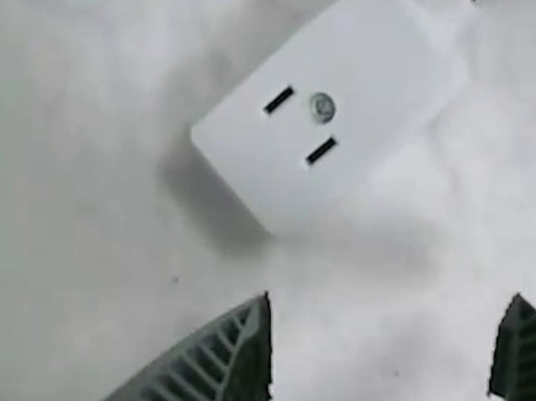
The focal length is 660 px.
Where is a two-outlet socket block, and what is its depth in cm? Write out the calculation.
Location: (372, 68)
Opposite edges: (297, 32), (394, 145)
Apparent span = sqrt((394 - 297)**2 + (145 - 32)**2) = 149 px
Real span ~ 2.4 cm
Depth = focal length * real span / apparent span = 660 * 2.4 / 149 = 10.6 cm
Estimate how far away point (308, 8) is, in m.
0.121
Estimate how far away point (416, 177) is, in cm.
12.5
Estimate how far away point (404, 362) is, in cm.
13.2
